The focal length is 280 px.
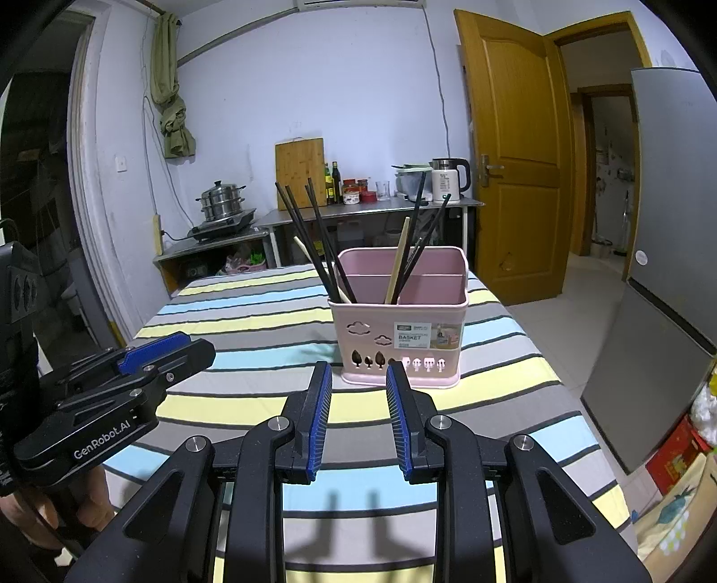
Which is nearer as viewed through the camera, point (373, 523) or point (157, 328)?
point (373, 523)

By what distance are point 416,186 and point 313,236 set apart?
68.7 centimetres

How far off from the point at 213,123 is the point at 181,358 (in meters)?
1.92

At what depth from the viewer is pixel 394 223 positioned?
5.521 ft

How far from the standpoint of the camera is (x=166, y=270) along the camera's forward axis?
134.8 cm

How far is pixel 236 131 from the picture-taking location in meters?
1.42

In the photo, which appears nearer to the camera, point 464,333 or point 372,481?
point 372,481

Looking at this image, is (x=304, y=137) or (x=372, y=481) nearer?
(x=372, y=481)

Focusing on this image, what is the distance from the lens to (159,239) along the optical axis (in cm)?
125.6

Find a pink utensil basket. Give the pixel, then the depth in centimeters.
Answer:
[399,341], 28.7 centimeters

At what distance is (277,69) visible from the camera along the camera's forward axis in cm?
124.8

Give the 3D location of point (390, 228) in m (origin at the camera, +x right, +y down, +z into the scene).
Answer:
(0.215, -0.458, 1.700)

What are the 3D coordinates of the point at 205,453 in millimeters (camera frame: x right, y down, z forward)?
(-44, 45, 63)

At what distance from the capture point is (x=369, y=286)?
31.5 centimetres

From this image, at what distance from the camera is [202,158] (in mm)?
1465

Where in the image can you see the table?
(250, 314)

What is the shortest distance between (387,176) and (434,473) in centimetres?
176.8

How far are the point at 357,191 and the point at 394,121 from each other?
528mm

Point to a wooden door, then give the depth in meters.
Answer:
(516,156), 1.235 meters

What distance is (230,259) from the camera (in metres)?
1.40
